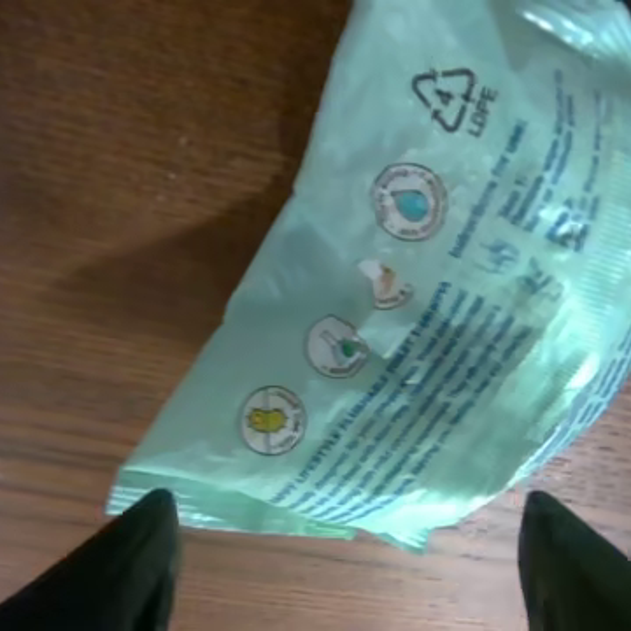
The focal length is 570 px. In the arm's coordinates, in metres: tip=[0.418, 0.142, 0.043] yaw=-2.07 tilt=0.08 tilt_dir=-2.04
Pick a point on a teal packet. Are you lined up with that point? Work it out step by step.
Teal packet: at (454, 295)
Going straight down, the gripper lands at: (335, 464)
Error right in the image: about 0.021 m
Error up in the image: about 0.033 m
Image right, in the arm's axes = (cos(yaw), sin(yaw)) = (cos(-2.07), sin(-2.07)) = (-0.479, -0.878)
Image up, in the arm's axes = (-sin(yaw), cos(yaw)) = (0.878, -0.479)
Move = error right * image right + error up * image up = 0.021 * (-0.479, -0.878) + 0.033 * (0.878, -0.479) = (0.019, -0.034) m
Goal = tip + move = (0.418, 0.142) + (0.019, -0.034) = (0.437, 0.108) m
Length of the move = sqrt(0.019^2 + (-0.034)^2) = 0.039 m
Lined up (within 0.02 m)? 0.039 >= 0.02, so no
